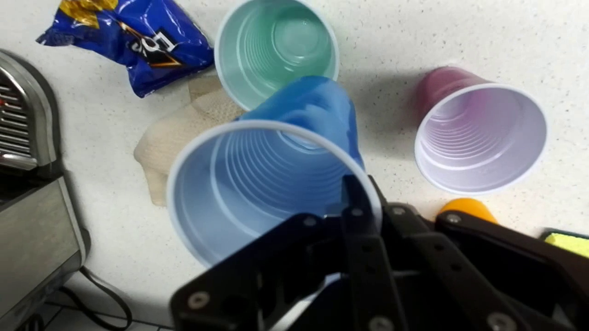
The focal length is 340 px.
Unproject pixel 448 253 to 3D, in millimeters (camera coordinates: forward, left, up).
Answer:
(95, -43, -25)

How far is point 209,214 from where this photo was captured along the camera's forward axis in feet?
0.581

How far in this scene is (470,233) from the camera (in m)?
0.111

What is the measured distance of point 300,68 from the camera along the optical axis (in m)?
0.347

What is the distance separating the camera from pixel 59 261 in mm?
484

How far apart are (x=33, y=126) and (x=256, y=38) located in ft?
0.999

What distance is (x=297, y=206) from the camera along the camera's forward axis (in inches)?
8.02

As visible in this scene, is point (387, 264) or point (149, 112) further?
point (149, 112)

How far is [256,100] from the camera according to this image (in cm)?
28.2

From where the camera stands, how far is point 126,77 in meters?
0.399

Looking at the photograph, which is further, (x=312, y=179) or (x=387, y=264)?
(x=312, y=179)

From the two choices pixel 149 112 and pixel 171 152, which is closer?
pixel 171 152

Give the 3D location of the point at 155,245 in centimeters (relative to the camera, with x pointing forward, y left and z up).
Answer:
(53.4, 22.3, -12.7)

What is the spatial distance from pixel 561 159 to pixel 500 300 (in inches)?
14.86

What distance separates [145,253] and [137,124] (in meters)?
0.232

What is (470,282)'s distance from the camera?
82mm

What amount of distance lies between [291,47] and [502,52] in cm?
20.3

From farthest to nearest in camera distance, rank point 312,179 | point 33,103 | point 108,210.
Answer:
1. point 108,210
2. point 33,103
3. point 312,179

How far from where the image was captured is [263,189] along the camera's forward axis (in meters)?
0.207

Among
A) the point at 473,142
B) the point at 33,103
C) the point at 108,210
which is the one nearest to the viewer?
the point at 473,142

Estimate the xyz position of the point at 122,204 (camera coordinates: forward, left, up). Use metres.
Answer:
(0.502, 0.259, -0.058)

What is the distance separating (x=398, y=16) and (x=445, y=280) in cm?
29.6

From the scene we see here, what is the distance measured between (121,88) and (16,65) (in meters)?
0.108
